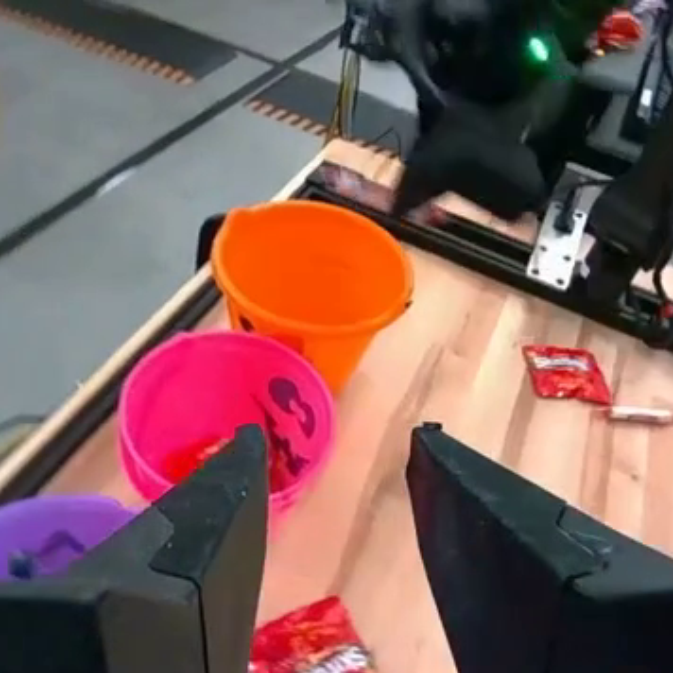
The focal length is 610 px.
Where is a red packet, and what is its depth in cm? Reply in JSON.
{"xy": [564, 367], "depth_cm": 64.7}
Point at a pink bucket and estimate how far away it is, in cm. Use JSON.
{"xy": [214, 380], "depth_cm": 48.2}
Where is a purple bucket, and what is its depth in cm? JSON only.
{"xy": [42, 530], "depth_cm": 34.3}
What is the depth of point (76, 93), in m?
2.584
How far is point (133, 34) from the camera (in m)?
3.050
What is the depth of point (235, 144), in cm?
247.5
